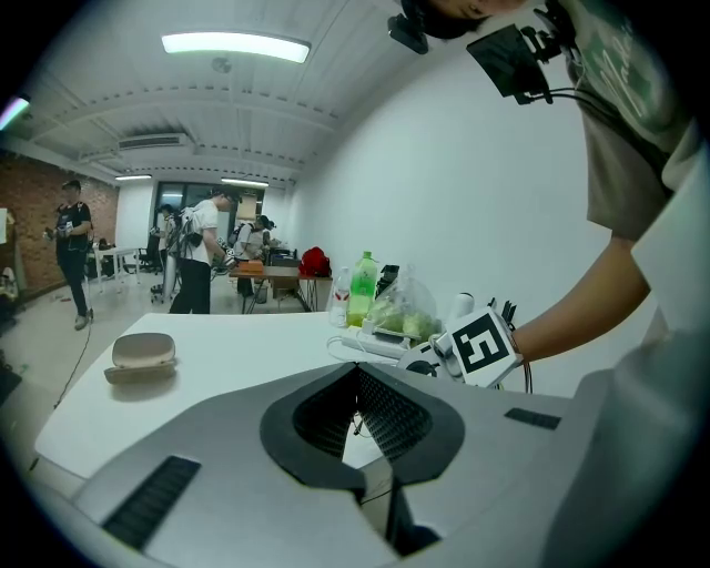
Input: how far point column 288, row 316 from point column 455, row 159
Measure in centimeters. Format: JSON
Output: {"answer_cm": 106.5}
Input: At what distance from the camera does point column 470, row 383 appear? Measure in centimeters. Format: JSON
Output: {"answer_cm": 14.3}
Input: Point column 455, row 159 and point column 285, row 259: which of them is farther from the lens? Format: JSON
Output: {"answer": "point column 285, row 259"}
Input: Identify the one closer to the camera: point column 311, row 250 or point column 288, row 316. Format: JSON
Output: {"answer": "point column 288, row 316"}
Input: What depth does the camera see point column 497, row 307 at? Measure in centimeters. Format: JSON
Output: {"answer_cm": 53.0}
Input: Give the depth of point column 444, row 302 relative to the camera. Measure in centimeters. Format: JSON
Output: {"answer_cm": 73.3}
